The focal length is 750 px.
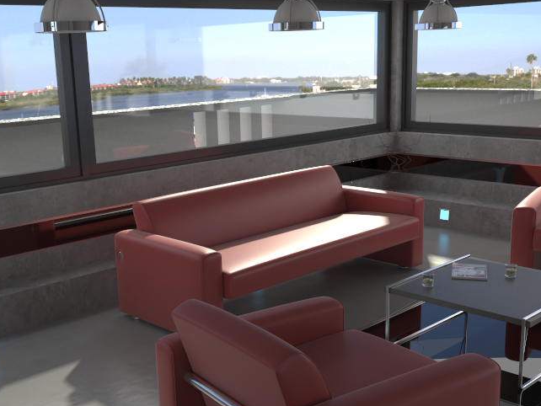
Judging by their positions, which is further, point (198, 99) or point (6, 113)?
point (198, 99)

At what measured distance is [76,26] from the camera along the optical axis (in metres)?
3.87

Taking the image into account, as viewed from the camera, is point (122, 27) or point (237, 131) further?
point (237, 131)

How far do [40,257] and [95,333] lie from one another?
88 cm

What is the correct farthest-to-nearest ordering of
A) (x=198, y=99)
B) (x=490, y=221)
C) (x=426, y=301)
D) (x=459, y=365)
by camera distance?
(x=490, y=221)
(x=198, y=99)
(x=426, y=301)
(x=459, y=365)

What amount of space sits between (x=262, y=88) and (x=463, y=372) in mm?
4959

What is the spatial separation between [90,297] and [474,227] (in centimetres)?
423

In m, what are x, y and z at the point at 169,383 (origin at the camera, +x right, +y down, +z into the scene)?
(-0.46, 0.83, 3.37)

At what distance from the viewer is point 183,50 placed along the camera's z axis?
22.2 feet

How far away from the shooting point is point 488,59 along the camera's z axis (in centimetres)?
826

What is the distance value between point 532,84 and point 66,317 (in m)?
5.29

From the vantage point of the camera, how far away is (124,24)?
6283mm

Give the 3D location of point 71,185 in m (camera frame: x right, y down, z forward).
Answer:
(-1.59, -0.14, 5.92)

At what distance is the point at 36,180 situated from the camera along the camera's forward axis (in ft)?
19.0

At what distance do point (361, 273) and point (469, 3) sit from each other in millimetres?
3446

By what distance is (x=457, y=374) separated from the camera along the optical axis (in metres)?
2.99

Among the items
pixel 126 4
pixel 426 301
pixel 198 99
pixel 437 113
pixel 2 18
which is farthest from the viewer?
pixel 437 113

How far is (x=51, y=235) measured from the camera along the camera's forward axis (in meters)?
5.84

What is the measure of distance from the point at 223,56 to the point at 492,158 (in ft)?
10.3

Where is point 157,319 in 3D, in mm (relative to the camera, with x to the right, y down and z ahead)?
(-814, 838, 5303)

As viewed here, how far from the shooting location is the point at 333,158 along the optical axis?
27.0 feet

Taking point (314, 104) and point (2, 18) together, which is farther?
point (314, 104)

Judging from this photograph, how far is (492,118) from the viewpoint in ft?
27.3
